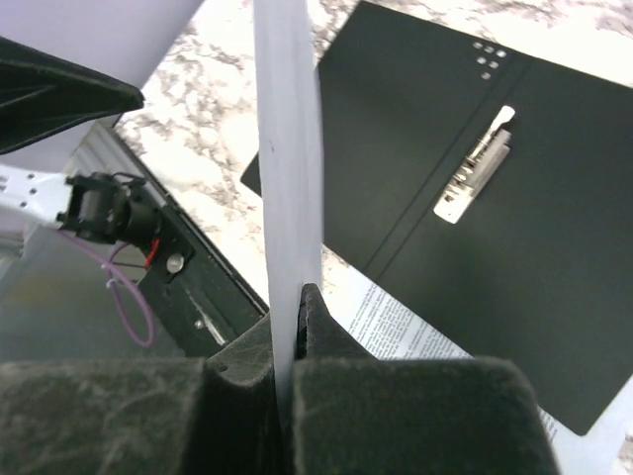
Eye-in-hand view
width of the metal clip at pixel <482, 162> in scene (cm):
3.3
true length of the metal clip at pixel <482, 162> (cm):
10.9
